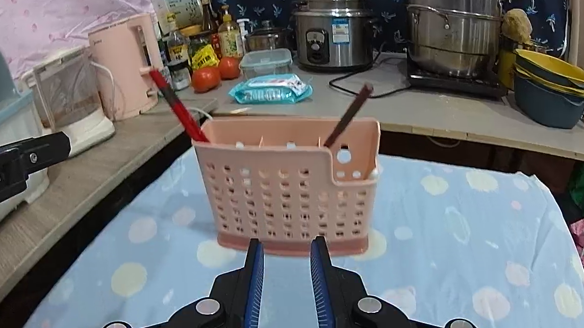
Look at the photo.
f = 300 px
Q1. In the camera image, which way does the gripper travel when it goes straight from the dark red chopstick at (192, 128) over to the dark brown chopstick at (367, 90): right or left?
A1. Right

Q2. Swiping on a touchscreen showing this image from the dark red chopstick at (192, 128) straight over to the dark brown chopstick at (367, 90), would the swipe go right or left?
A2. Right

